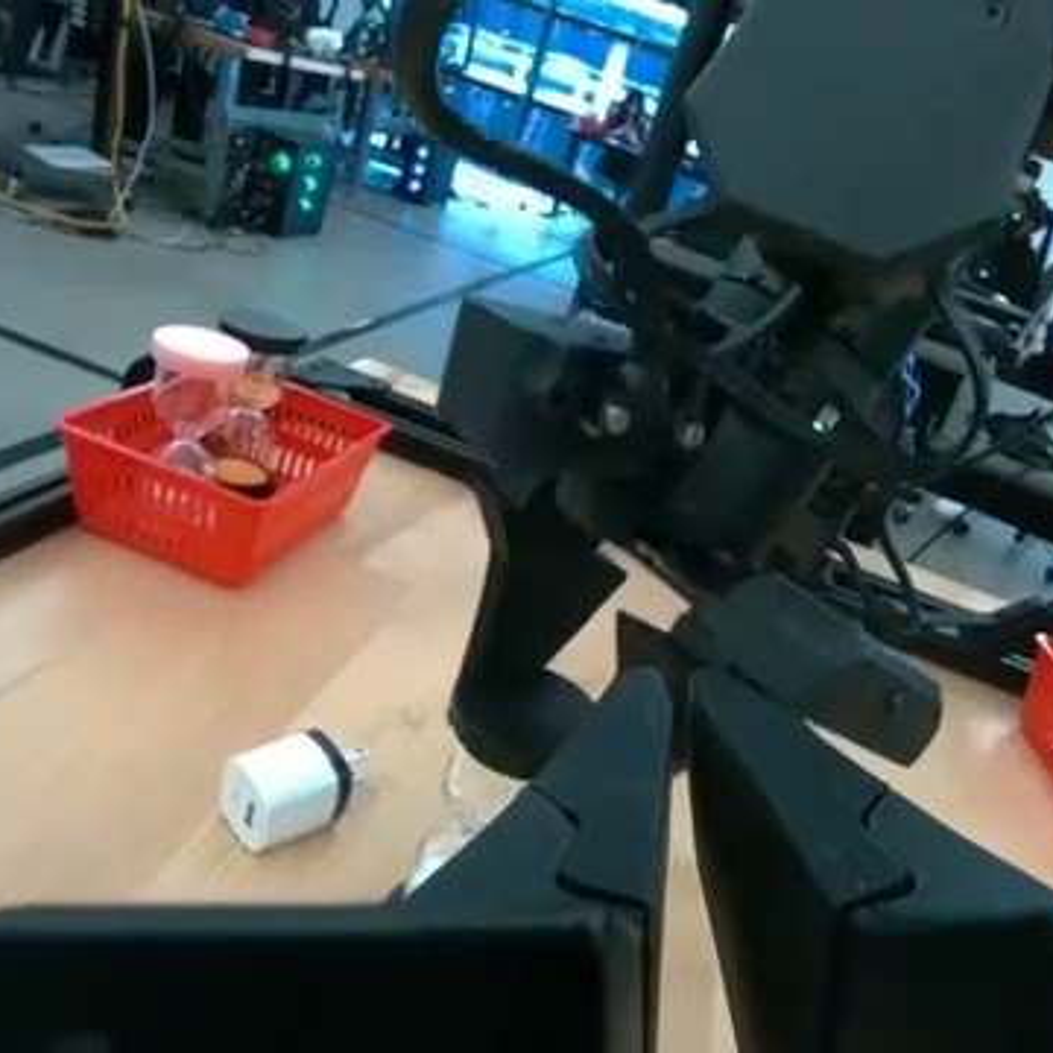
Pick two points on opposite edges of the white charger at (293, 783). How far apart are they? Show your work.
Physical span ≈ 3.5 cm
Endpoints: (277, 740), (312, 833)
Span in pixels = √((312 − 277)² + (833 − 740)²) = 99 px
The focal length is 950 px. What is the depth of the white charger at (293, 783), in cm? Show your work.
Depth = focal length × physical span ÷ span in pixels = 950 × 3.5 ÷ 99 = 33.6 cm
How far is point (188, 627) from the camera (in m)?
0.421
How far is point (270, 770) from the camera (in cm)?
32.0
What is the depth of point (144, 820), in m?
0.321
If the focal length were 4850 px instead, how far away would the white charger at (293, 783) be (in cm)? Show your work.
Depth = focal length × physical span ÷ span in pixels = 4850 × 3.5 ÷ 99 = 171.5 cm
